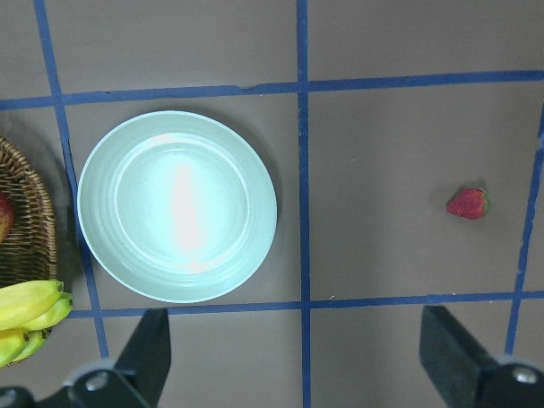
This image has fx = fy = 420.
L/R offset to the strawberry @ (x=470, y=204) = 19 centimeters to the right
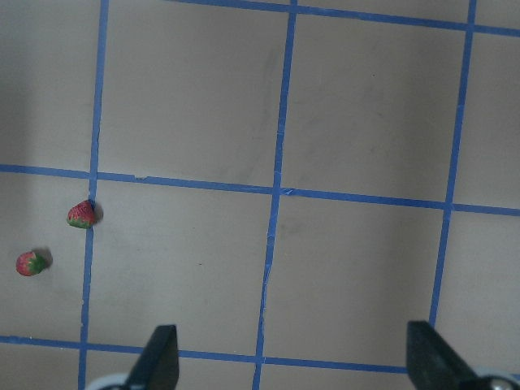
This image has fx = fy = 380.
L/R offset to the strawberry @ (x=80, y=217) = 24 centimeters to the left
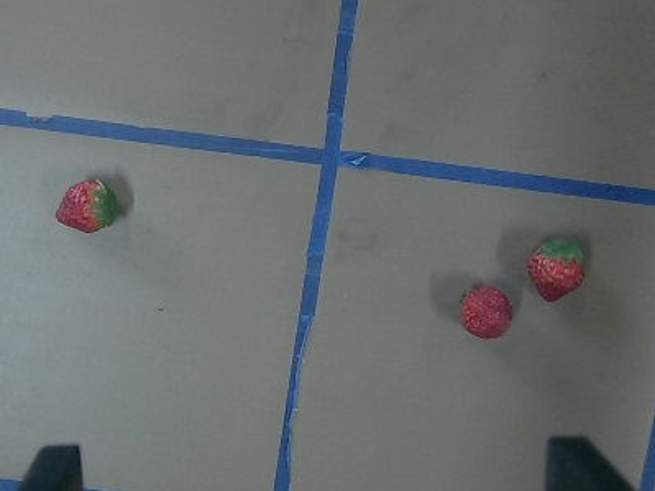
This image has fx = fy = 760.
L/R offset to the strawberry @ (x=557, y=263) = 17 centimeters to the right
